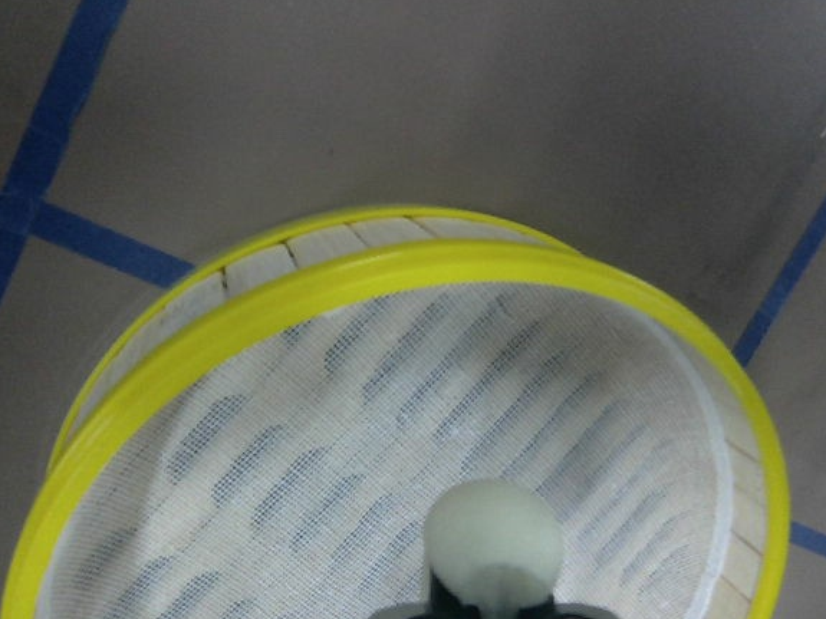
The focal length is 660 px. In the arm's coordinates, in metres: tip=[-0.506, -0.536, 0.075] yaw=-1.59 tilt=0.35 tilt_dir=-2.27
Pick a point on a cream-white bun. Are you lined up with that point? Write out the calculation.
Cream-white bun: at (494, 534)
Spot straight below the gripper: (422, 470)
Gap right in the picture ≈ -0.002 m
Gap up in the picture ≈ 0.023 m, ignoring height (the point only appears below the landing spot because of the viewpoint)
Picture right, in the arm's axes = (cos(yaw), sin(yaw)) = (cos(-1.59), sin(-1.59)) = (-0.019, -1.000)
Picture up, in the arm's axes = (-sin(yaw), cos(yaw)) = (1.000, -0.019)
Move = gap right * picture right + gap up * picture up = -0.002 * (-0.019, -1.000) + 0.023 * (1.000, -0.019) = (0.023, 0.002) m
New position = tip + move = (-0.506, -0.536) + (0.023, 0.002) = (-0.483, -0.534) m
Length of the move = sqrt(0.023^2 + 0.002^2) = 0.023 m
Lined up (within 0.02 m)? 0.023 >= 0.02, so no
